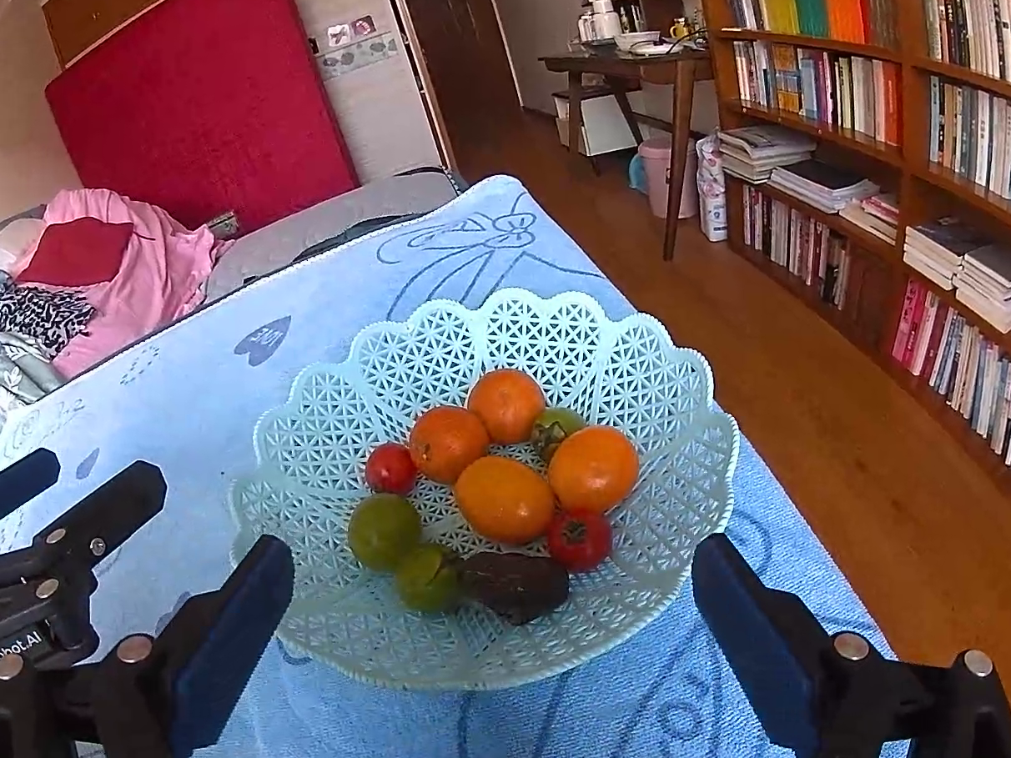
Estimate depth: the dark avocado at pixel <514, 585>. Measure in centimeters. 18
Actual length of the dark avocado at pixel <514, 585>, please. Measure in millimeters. 41
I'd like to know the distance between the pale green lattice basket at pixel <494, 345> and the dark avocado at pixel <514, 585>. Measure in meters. 0.15
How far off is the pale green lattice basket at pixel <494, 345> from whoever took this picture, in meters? 0.29
